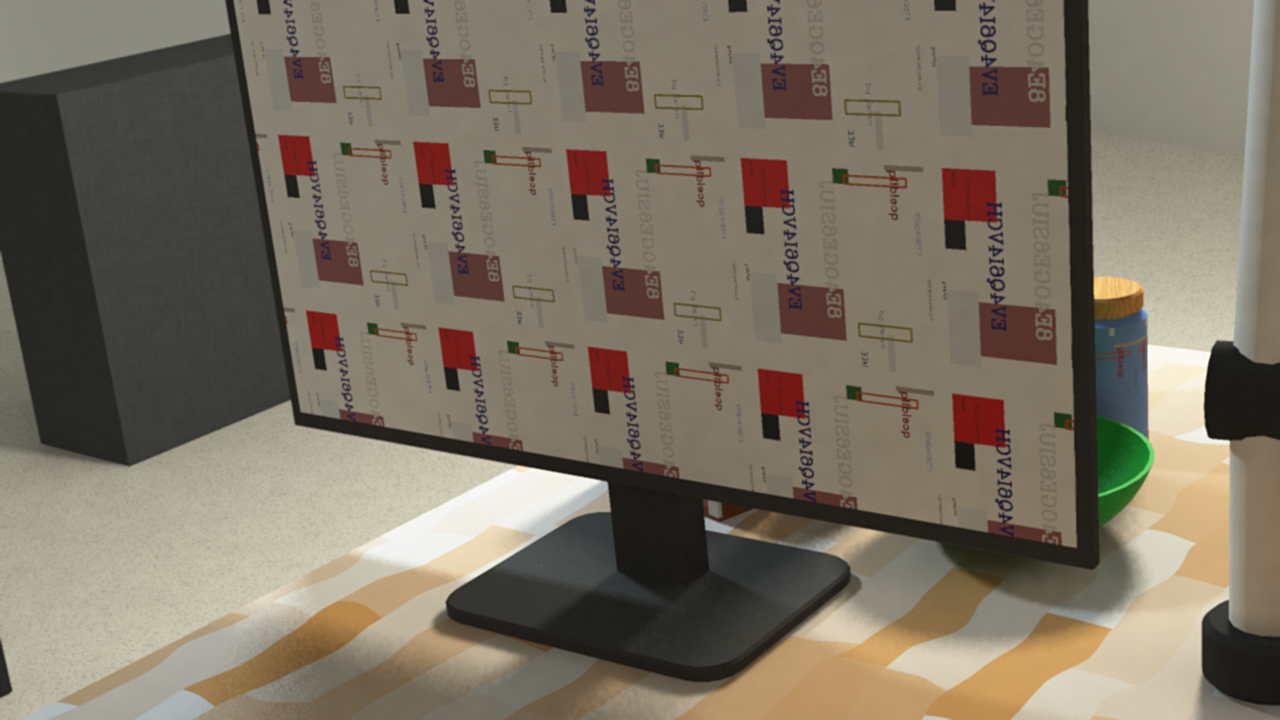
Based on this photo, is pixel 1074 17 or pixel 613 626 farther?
pixel 613 626

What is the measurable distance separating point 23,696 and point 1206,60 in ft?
13.388

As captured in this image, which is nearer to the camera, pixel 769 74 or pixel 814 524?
pixel 769 74

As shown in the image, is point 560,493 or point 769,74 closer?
point 769,74

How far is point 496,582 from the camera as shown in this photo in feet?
3.857

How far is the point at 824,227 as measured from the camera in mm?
990

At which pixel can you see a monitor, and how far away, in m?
(693,282), 1.054 m

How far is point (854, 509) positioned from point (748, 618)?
10.5 centimetres

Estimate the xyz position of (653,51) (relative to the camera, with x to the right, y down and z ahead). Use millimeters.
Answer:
(8, -173, 1021)

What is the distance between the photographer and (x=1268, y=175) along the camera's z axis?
35.96 inches

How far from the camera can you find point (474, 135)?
1.119 meters

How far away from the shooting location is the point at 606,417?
3.696ft

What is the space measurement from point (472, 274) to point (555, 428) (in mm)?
111

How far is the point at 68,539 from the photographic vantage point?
3455mm

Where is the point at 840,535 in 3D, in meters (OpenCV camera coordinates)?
(0.134, 0.117, 1.218)

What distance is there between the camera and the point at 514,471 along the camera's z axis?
139.0cm

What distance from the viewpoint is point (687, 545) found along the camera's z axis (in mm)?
1139

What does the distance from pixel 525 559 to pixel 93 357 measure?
2.770 m
